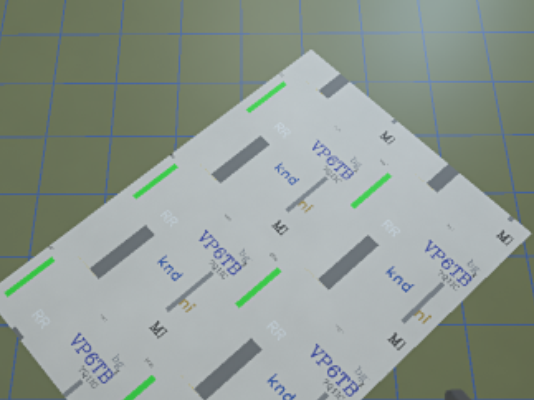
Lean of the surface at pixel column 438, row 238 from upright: 90 degrees
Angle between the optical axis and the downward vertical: 28 degrees
